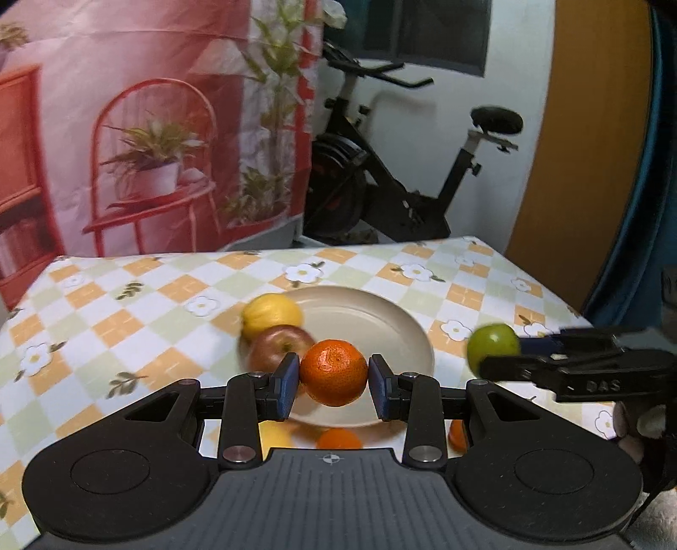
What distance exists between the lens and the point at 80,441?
0.051 meters

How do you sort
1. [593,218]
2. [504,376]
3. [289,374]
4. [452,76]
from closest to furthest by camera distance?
1. [289,374]
2. [504,376]
3. [593,218]
4. [452,76]

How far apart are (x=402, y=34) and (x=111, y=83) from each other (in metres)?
1.440

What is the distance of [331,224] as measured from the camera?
1.503 m

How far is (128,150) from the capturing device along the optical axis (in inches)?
24.99

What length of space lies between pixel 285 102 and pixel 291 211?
479 millimetres

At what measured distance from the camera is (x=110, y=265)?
429 mm

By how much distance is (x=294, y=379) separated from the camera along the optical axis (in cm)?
13.6

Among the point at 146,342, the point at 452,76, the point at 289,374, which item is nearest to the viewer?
the point at 289,374

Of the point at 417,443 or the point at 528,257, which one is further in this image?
the point at 528,257

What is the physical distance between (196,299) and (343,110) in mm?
1174

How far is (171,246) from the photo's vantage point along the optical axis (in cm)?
88.6

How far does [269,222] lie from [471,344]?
1.140m

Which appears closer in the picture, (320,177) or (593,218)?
(593,218)

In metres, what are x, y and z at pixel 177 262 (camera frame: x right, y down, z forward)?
(-0.244, -0.038, 0.459)

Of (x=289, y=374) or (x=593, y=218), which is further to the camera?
(x=593, y=218)

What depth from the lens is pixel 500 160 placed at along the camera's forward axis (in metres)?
1.211

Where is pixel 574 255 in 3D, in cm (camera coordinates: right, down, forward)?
(70.7, -8.8, 71.8)

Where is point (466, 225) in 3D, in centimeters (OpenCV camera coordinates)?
(66.0, -29.8, 143.9)

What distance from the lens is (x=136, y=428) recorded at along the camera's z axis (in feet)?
0.203

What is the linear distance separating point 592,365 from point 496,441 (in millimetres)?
141

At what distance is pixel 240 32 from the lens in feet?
2.367

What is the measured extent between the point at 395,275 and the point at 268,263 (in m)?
0.198
